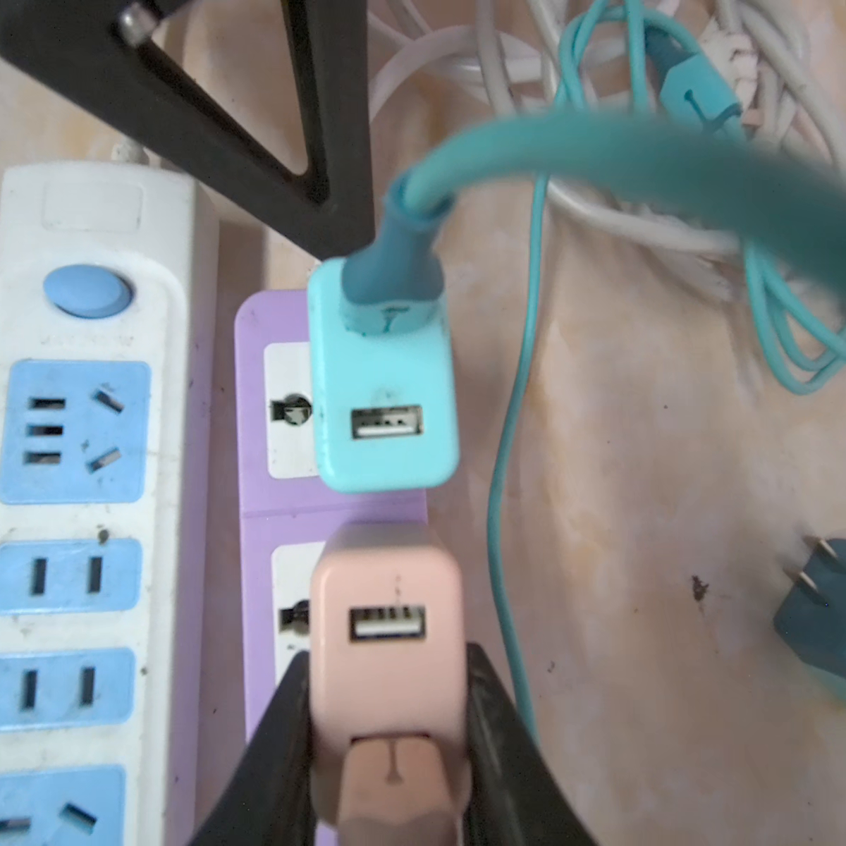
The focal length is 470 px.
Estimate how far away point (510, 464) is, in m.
0.163
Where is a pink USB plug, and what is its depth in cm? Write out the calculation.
Location: (386, 597)
Edge pixels: (310, 685), (466, 682)
Span in the image = sqrt((466 - 310)**2 + (685 - 682)**2) = 156 px
Physical span ~ 2.5 cm
Depth = focal length * physical span / span in the image = 470 * 2.5 / 156 = 7.5 cm
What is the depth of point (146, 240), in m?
0.127
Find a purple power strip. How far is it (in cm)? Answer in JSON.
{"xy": [287, 509], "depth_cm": 12.1}
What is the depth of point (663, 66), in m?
0.146
